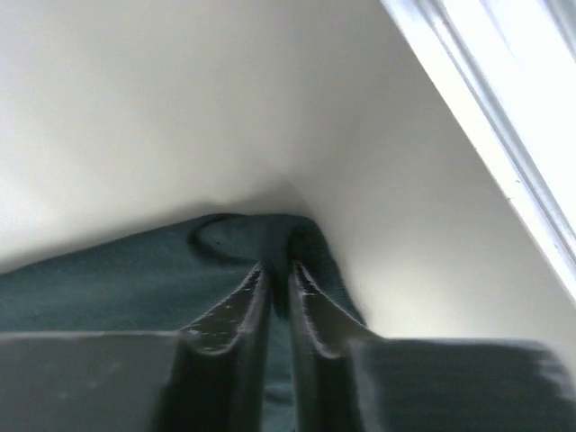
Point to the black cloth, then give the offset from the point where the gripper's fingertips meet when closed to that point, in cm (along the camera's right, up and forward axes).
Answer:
(109, 279), offset (-8.6, -1.0, 2.7)

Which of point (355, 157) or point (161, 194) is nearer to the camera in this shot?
point (355, 157)

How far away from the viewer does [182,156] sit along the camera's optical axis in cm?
14.3

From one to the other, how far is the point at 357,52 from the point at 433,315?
0.112 metres

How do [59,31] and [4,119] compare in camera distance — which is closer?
[59,31]

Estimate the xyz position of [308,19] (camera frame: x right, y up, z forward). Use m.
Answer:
(0.006, 0.063, 0.110)

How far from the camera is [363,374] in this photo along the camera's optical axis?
0.035 m

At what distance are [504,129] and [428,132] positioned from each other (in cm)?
2.3

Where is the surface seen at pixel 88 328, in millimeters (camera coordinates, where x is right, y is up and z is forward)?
(-110, -60, 192)

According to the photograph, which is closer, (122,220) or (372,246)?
(372,246)

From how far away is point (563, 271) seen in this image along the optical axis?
131 millimetres

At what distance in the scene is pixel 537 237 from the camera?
0.414 ft

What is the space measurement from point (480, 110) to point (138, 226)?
0.148 m

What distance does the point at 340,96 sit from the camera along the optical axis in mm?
120

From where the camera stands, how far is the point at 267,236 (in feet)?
0.487

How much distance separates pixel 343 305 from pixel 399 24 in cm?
11.2

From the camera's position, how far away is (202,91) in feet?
0.423

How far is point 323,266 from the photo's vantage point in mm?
152
